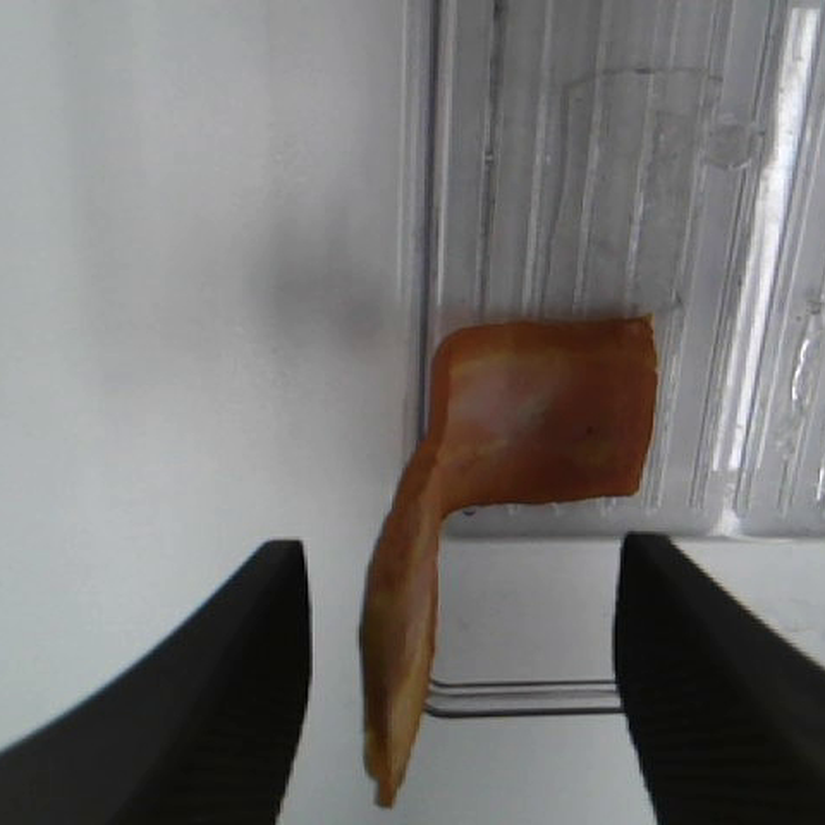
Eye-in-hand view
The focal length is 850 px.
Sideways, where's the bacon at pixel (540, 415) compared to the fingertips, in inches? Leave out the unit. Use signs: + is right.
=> 0.8
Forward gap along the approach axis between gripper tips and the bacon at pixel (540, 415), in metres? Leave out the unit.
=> 0.070
